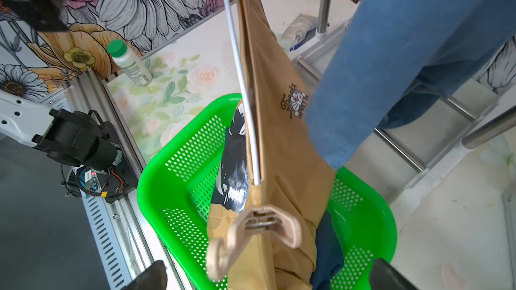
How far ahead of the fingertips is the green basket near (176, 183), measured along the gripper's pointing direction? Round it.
27 cm

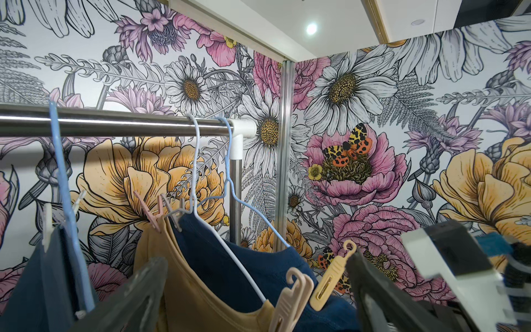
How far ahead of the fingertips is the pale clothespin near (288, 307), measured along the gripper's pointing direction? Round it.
2 cm

